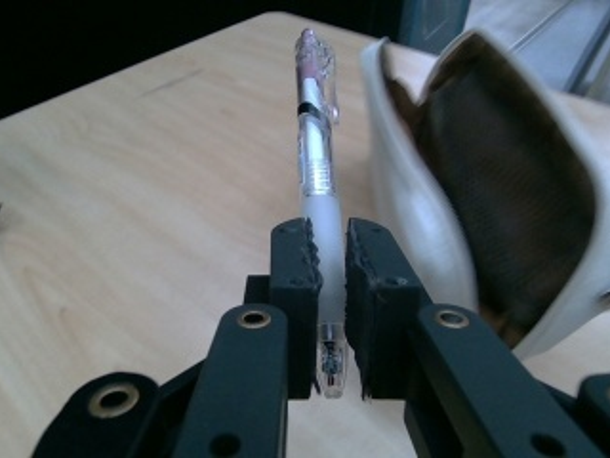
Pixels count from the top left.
Pixel (x=517, y=102) — depth?
=> 8.8 inches
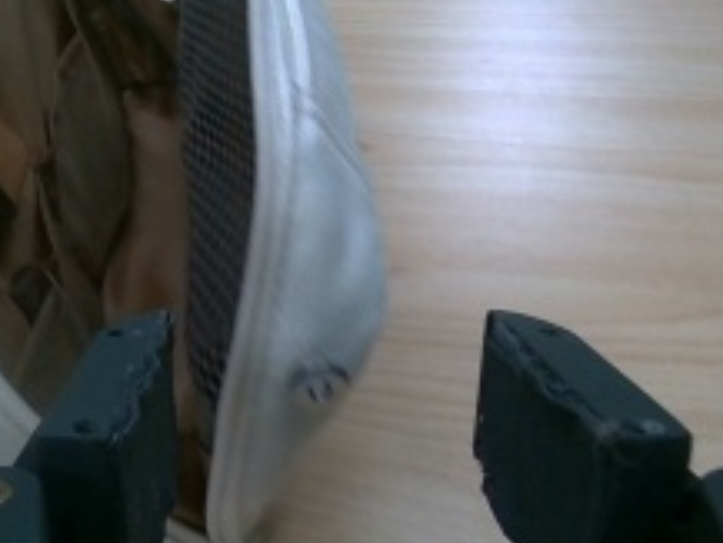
Pixel (x=628, y=178) — depth?
=> 10.8 inches
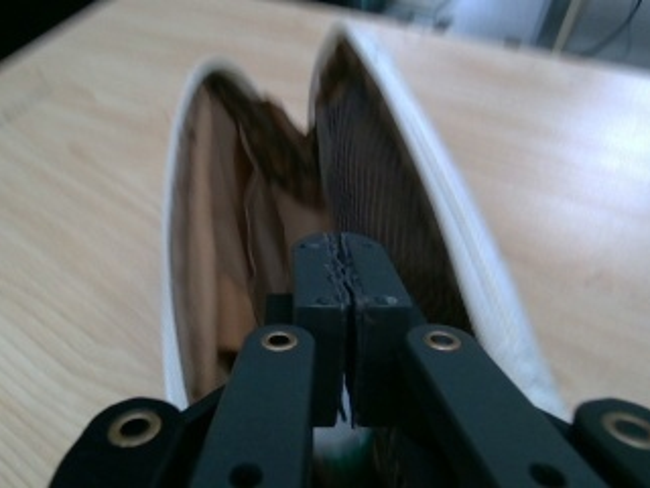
Pixel (x=478, y=417) — depth?
=> 2.2 inches
